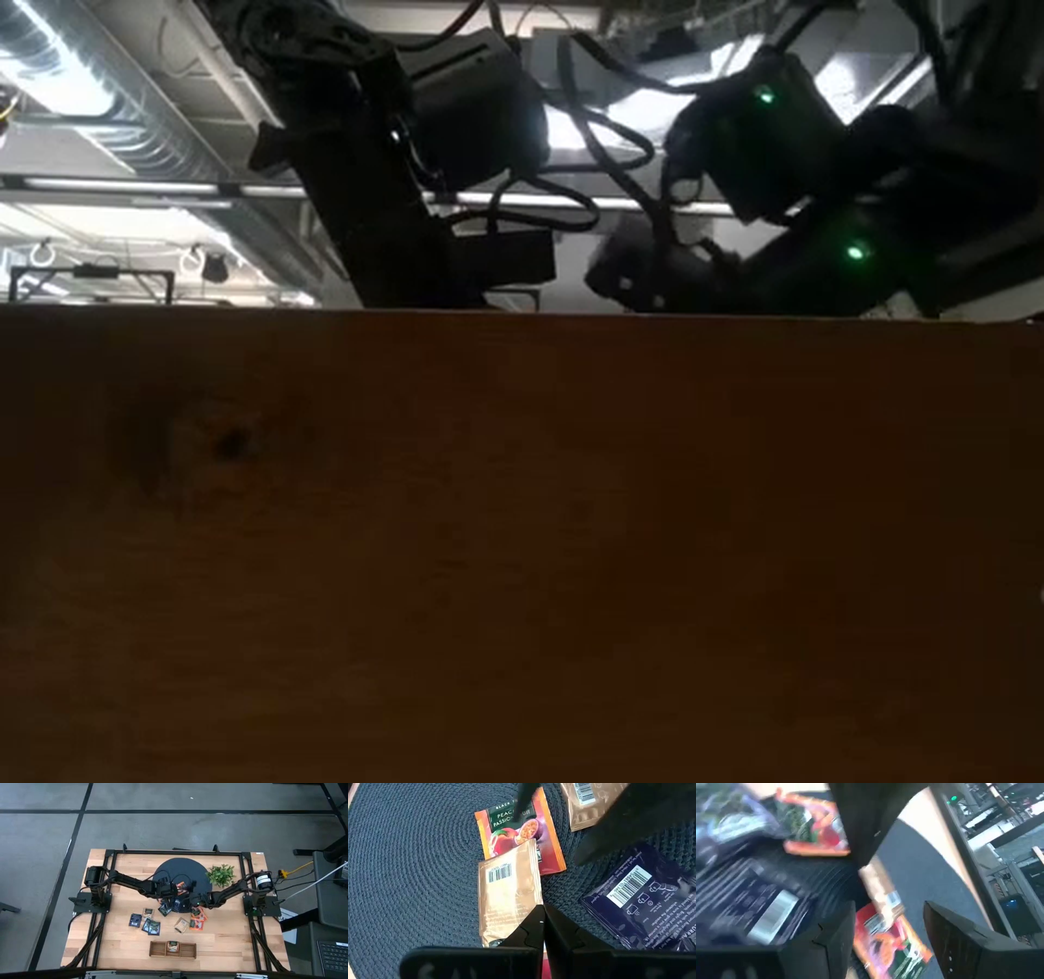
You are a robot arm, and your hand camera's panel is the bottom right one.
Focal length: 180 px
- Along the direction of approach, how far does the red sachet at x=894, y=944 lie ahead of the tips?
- ~2.9 centimetres
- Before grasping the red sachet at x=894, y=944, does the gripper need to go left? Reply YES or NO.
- NO
